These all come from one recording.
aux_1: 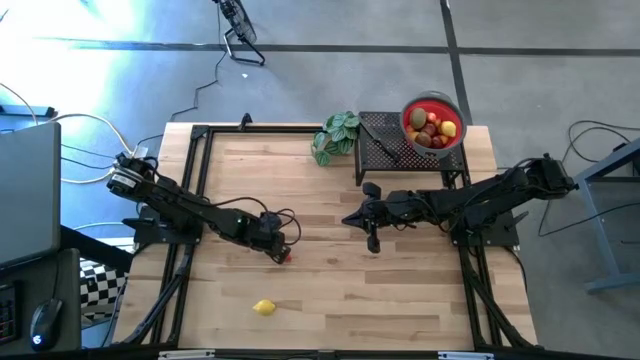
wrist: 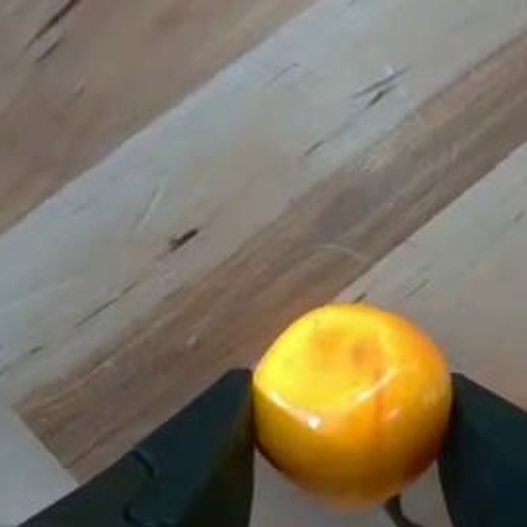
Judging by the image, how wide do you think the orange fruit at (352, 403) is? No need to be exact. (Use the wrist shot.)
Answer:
1 inch.
